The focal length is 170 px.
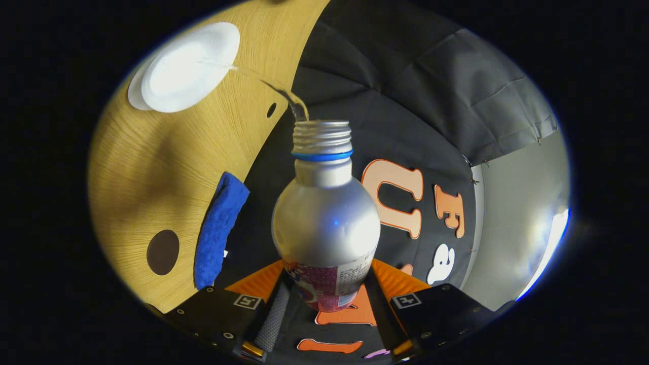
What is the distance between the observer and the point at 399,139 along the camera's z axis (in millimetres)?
626

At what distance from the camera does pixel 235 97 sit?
22.9 centimetres

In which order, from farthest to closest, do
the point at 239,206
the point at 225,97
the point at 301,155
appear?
the point at 239,206 → the point at 225,97 → the point at 301,155

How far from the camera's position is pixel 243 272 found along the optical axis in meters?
0.382

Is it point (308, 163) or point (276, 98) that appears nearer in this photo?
point (308, 163)

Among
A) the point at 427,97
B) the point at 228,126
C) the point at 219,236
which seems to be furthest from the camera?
the point at 427,97

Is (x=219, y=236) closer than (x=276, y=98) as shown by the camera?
Yes

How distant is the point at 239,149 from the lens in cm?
35.2

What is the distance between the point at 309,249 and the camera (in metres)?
0.074

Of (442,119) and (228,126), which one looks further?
(442,119)

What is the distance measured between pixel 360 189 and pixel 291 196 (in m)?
0.036

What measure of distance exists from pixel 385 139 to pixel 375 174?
183 mm

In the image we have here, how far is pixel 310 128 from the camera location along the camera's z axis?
70 mm

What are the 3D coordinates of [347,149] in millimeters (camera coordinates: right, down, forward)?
(10, -20, 76)

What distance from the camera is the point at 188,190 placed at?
0.191 meters

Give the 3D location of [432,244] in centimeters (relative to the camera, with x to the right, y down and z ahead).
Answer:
(47.0, 28.8, 56.7)

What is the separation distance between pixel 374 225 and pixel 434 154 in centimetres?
82.0

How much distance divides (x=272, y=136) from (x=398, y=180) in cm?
49.9

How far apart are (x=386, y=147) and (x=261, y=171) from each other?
1.548ft

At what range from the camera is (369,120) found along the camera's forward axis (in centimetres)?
59.5

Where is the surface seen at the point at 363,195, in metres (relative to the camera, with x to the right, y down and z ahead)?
(0.020, 0.006, 0.084)

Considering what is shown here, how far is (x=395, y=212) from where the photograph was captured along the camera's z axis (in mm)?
536

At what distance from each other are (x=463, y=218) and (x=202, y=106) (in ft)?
3.935
